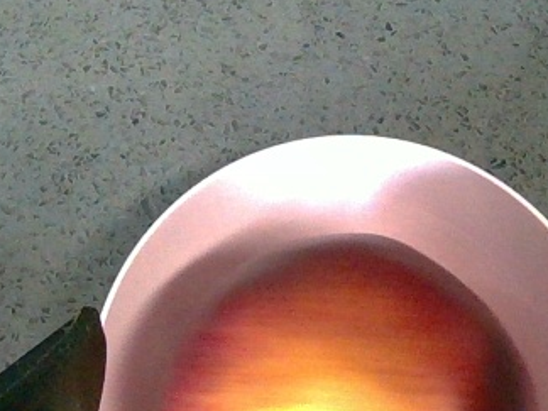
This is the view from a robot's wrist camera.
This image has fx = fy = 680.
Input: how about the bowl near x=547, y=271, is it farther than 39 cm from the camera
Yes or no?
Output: No.
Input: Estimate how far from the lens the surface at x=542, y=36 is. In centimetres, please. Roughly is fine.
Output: Its depth is about 24 cm.
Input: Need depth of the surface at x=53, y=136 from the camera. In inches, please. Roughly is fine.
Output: 9 in or so.
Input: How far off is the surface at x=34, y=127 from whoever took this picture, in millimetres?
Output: It's 229 mm away.
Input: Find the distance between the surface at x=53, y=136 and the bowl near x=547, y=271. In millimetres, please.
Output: Straight line: 160 mm.
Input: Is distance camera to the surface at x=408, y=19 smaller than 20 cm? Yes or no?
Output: No.
